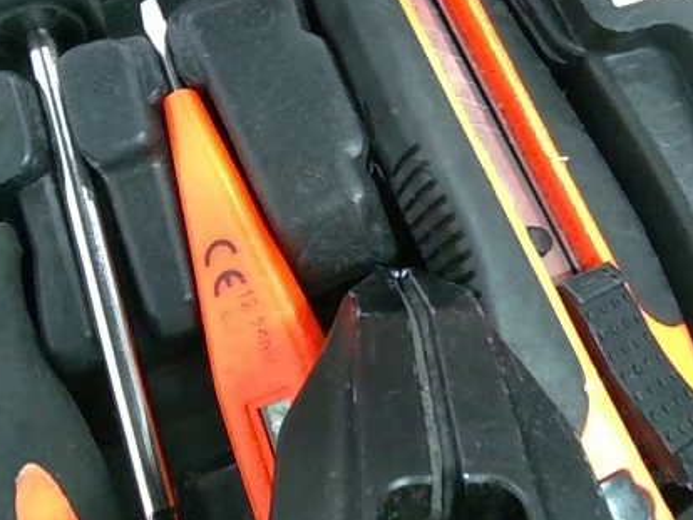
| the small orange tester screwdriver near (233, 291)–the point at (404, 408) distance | 39 millimeters |
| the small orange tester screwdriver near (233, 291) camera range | 96 millimeters |
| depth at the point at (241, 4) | 107 millimeters |
